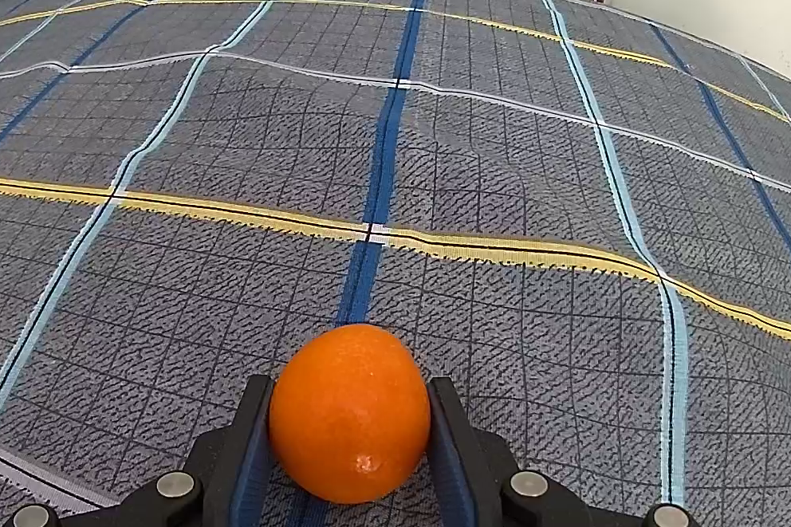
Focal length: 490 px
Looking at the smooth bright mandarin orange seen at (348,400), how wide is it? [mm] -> 36
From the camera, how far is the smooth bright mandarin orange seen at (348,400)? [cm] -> 9.5
